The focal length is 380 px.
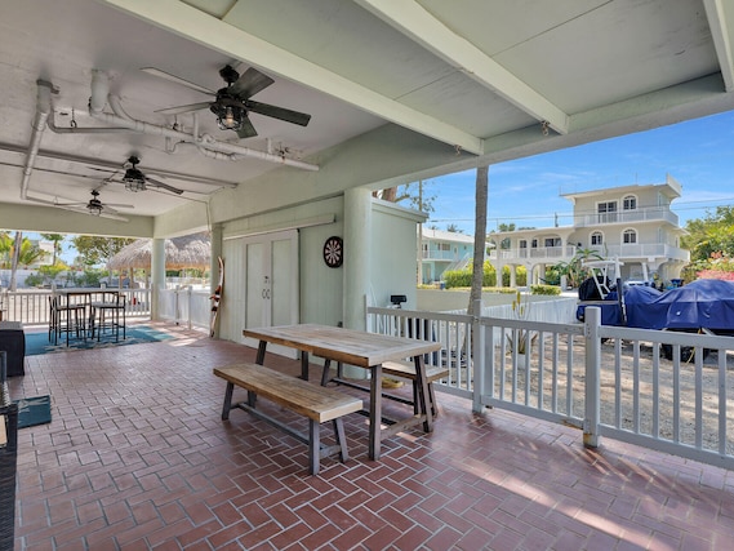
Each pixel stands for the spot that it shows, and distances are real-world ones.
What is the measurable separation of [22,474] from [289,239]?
4439 millimetres

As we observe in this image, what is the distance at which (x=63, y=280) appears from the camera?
25.2 metres

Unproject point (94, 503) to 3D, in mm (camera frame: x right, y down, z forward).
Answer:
(-1605, 1345, 2179)

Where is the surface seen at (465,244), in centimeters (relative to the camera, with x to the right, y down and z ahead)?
(799, -253, 3093)

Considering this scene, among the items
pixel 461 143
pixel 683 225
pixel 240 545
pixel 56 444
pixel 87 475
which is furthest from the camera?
pixel 683 225

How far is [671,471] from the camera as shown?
2.66 m

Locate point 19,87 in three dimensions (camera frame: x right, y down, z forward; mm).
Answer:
(-3342, -1812, 3547)

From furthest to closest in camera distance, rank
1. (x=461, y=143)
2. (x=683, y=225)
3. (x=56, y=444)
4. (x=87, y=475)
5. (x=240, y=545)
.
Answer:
(x=683, y=225) > (x=461, y=143) > (x=56, y=444) > (x=87, y=475) > (x=240, y=545)

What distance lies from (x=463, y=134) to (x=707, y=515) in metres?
3.41

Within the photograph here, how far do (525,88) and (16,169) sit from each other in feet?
26.6

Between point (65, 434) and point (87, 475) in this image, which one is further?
point (65, 434)

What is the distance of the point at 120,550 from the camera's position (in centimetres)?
180

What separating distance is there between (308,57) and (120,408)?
3.76 m

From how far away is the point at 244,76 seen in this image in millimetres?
2818

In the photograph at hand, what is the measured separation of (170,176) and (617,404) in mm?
7048

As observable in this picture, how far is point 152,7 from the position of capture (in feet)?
6.39

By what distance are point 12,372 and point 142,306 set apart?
24.5 feet

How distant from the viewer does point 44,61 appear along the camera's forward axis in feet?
10.1

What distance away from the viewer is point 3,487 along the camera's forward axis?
1403 mm

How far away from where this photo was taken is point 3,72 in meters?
3.27

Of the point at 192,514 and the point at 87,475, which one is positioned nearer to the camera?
the point at 192,514

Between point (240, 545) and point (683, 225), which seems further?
point (683, 225)

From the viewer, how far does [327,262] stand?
560cm
